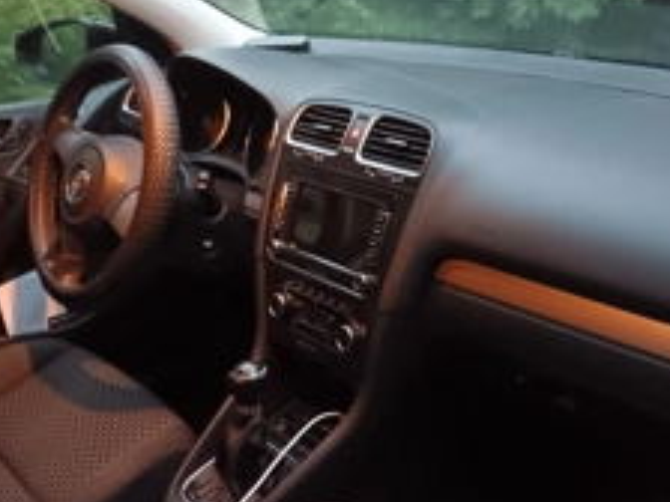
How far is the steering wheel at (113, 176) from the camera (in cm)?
130.8
